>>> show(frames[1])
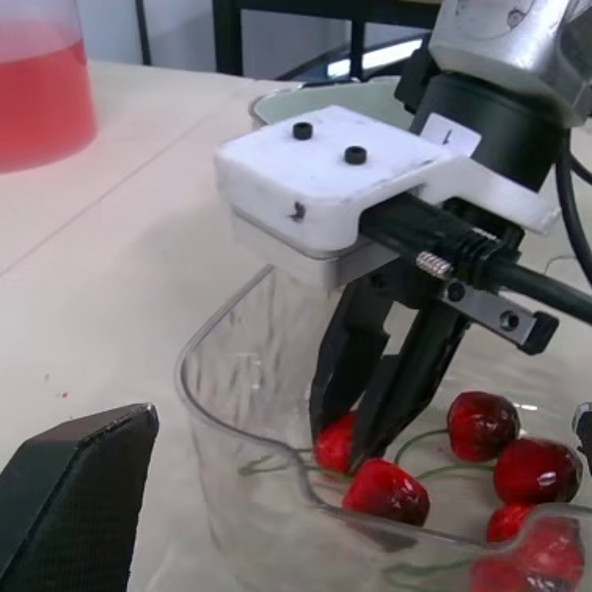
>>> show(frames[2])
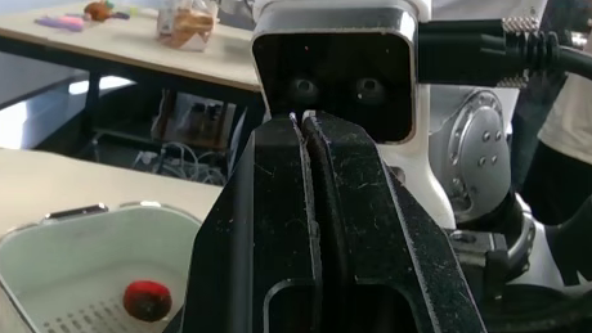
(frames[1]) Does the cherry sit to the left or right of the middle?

right

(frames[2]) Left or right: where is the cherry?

left

